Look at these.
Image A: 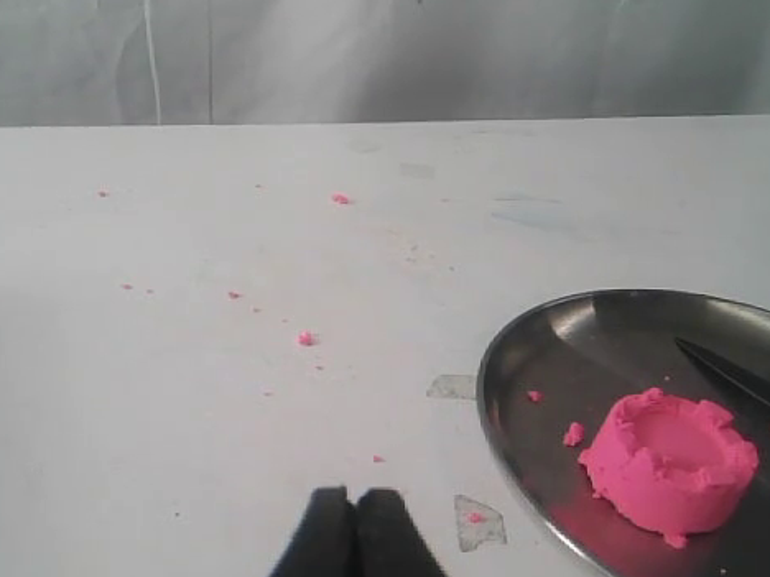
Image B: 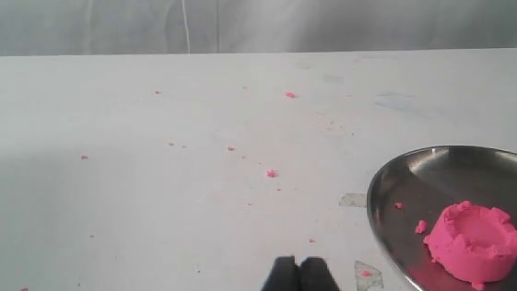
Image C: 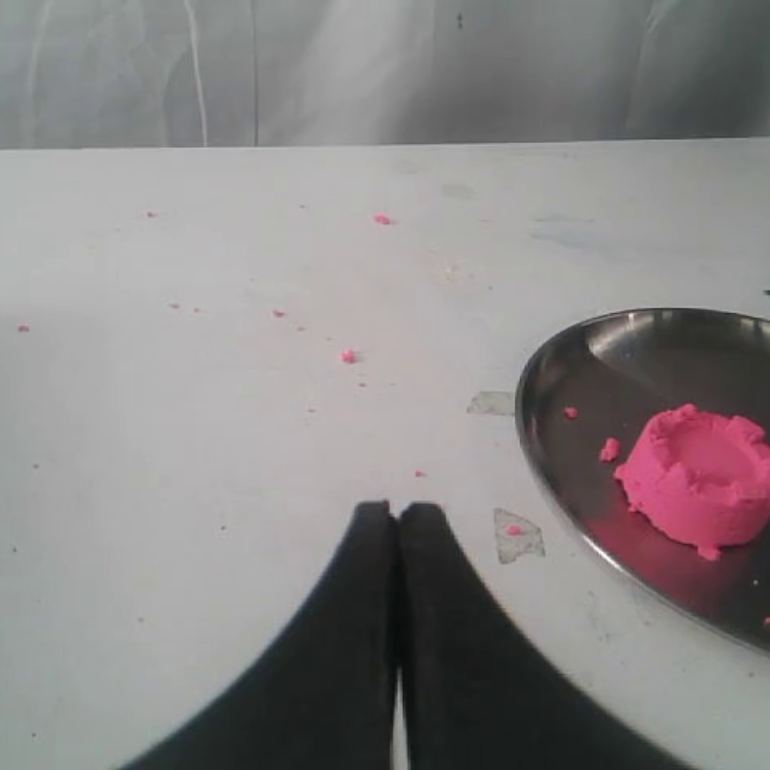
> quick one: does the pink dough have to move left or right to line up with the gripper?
left
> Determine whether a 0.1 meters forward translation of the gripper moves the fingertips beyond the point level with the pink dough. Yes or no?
No
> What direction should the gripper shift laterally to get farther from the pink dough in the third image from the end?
left
